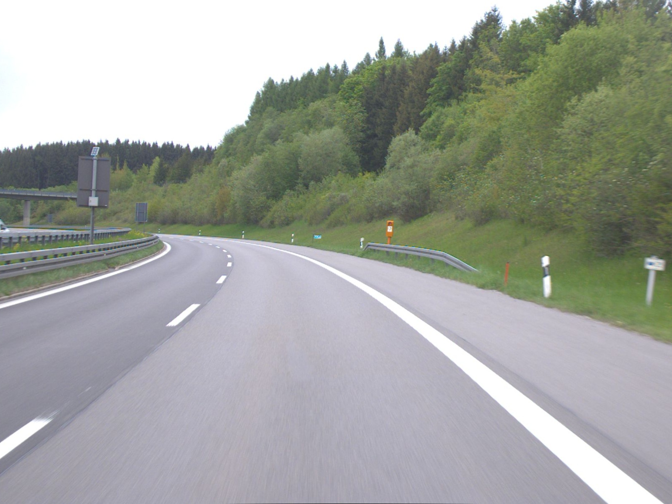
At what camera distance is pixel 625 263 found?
147 feet

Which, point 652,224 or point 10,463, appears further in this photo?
point 652,224

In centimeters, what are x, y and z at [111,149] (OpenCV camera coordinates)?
(-1020, -463, 6533)

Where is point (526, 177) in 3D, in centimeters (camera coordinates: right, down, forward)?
(1012, -395, 7639)

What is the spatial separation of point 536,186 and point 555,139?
2.54 meters

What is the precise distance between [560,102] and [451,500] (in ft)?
212

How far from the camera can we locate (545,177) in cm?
7322

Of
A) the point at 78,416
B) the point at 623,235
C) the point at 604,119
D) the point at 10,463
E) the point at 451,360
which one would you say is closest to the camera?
the point at 10,463

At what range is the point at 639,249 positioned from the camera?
45.4 metres

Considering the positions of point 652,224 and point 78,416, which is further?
point 652,224

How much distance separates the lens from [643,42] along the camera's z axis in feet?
190

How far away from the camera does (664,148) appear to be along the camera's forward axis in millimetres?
46614

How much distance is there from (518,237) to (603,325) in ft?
149

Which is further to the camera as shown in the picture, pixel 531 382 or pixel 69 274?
pixel 69 274

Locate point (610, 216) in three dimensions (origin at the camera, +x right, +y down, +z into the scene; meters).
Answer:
(8.96, -1.16, 47.01)

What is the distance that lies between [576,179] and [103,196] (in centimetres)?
2117

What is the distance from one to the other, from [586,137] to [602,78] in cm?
1135

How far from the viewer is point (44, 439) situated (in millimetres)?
10419

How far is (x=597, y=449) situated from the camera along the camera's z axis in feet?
32.8

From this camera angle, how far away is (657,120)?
47.9m

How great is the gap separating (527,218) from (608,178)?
23757 mm

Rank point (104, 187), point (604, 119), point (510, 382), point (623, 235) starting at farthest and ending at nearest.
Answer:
point (104, 187), point (604, 119), point (623, 235), point (510, 382)

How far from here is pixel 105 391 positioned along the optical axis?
44.2 ft
